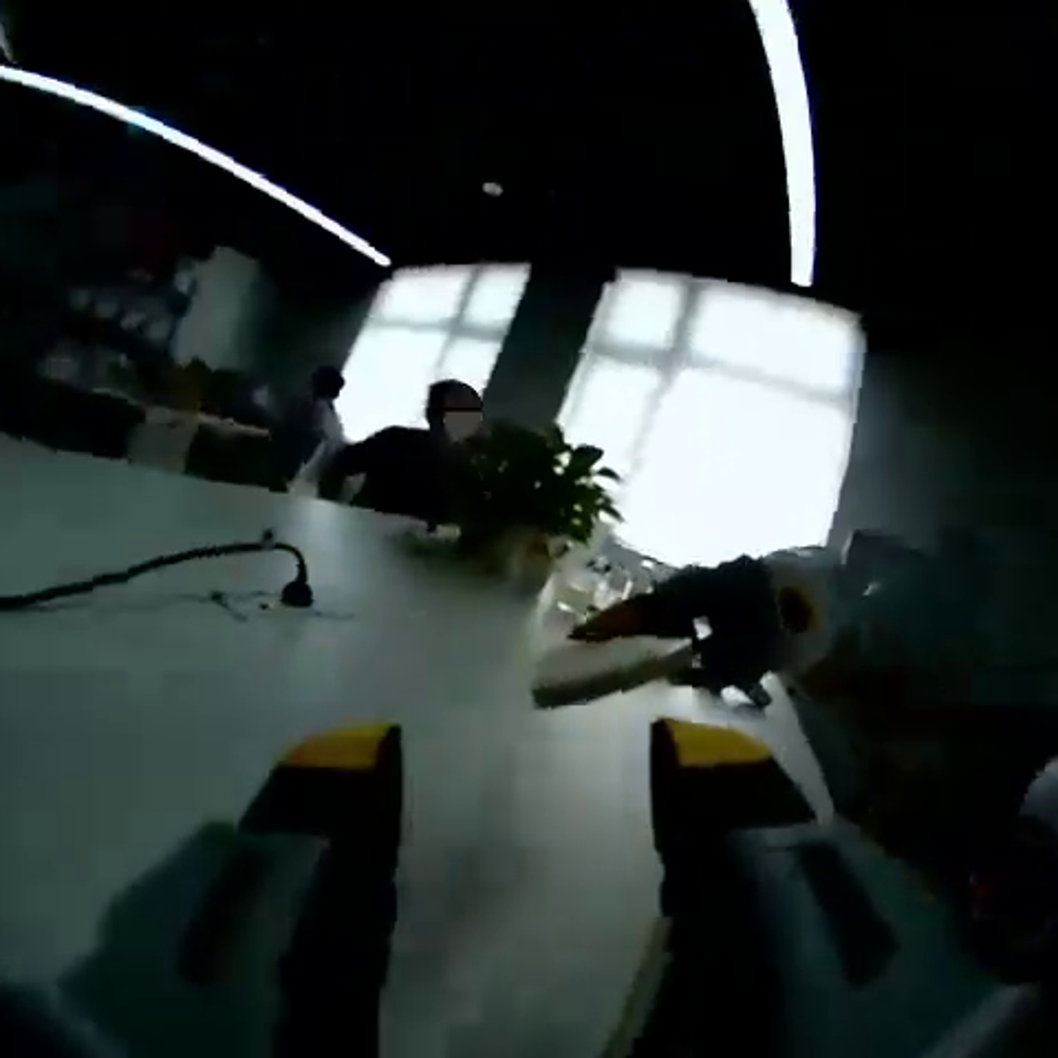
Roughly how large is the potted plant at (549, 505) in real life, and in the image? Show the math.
Physical size ≈ 36.8 cm
Opposite edges: (461, 501), (616, 508)
Size in the image = √((616 − 461)² + (508 − 501)²) = 155 px
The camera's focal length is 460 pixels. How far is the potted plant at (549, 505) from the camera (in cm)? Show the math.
Distance from the camera = focal length × physical size / size in the image = 460 × 36.8 / 155 = 109.2 cm
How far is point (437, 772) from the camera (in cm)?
26.3
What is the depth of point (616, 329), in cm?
291.5
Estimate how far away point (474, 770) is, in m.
0.28
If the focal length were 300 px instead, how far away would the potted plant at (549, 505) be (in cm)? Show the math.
Distance from the camera = focal length × physical size / size in the image = 300 × 36.8 / 155 = 71.2 cm
